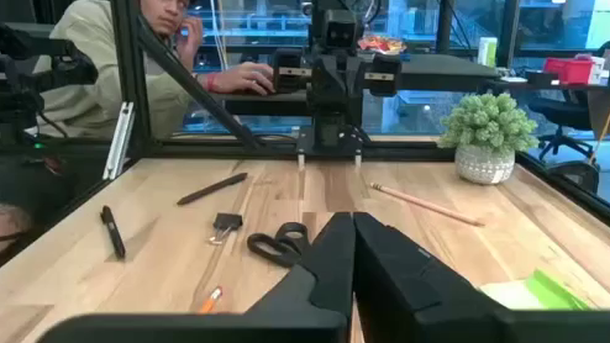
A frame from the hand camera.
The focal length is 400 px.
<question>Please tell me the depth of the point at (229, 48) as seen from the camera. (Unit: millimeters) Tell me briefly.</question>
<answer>The point at (229, 48) sits about 3419 millimeters away.</answer>
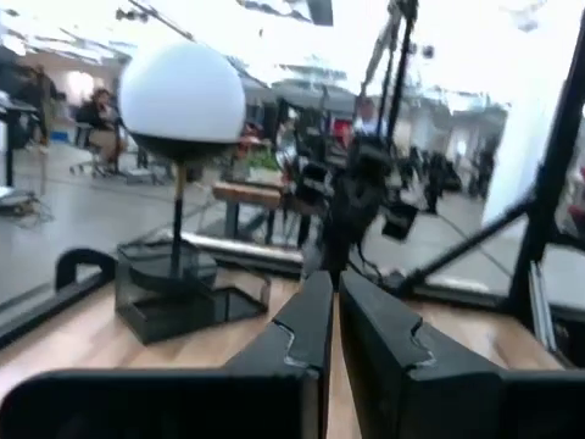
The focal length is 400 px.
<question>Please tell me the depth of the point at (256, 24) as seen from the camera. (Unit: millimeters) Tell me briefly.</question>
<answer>The point at (256, 24) sits about 4613 millimeters away.</answer>
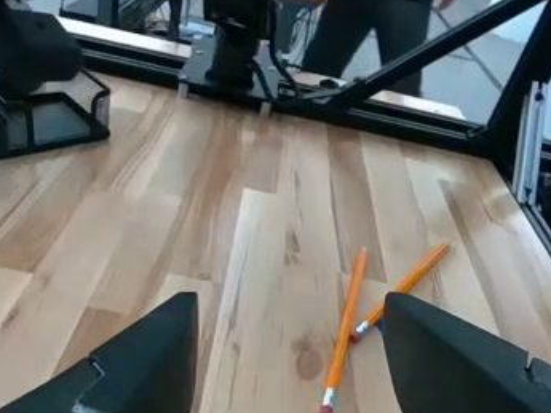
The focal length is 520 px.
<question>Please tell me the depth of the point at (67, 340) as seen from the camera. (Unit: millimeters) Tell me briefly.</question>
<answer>The point at (67, 340) sits about 316 millimeters away.</answer>
